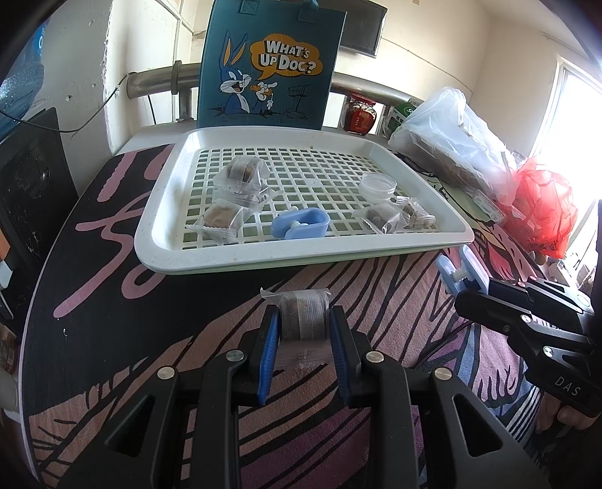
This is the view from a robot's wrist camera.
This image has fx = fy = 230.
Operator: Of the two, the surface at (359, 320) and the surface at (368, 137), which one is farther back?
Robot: surface at (368, 137)
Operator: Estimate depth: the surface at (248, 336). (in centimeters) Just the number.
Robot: 9.7
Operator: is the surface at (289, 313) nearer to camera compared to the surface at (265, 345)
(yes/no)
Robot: No.
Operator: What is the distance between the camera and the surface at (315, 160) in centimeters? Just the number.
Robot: 30.0
